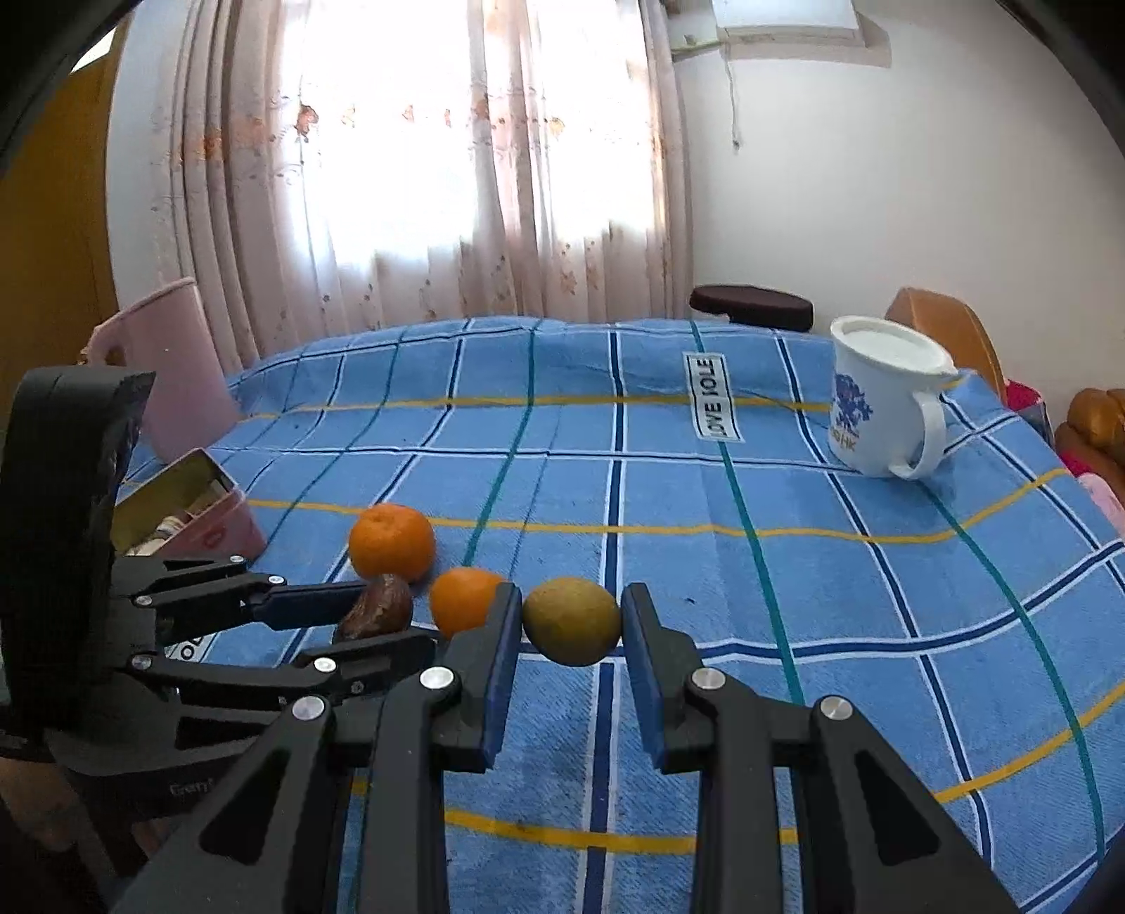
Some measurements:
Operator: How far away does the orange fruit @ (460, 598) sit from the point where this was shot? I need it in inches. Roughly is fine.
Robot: 7 inches
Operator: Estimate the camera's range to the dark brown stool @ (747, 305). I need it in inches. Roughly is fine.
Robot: 66 inches
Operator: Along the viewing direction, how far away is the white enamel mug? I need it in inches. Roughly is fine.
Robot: 9 inches
